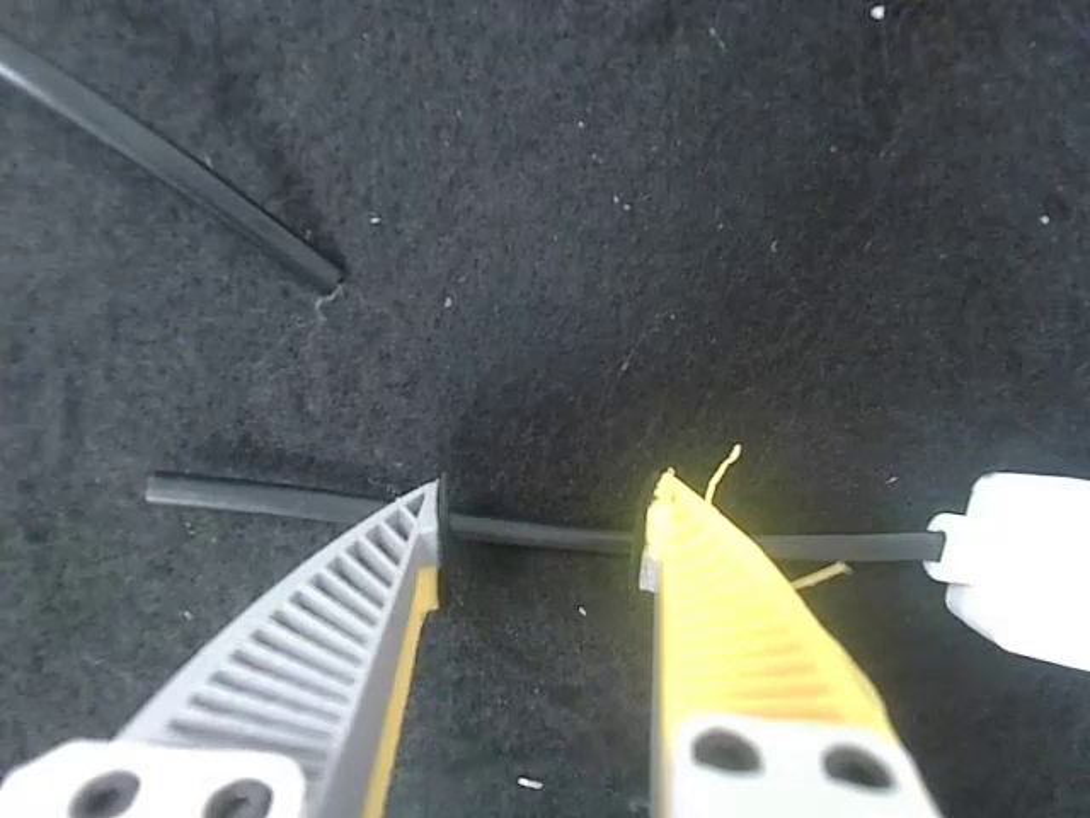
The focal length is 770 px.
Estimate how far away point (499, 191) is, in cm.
13.3
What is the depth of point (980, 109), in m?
0.141
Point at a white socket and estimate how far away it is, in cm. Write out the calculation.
Position in the image: (1024, 573)
Opposite edges: (1006, 472), (1006, 650)
Apparent size = 650 - 472 = 178 px
Physical size: about 3.0 cm
Depth = focal length * physical size / apparent size = 770 * 3.0 / 178 = 13.0 cm
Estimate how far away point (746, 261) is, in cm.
13.8
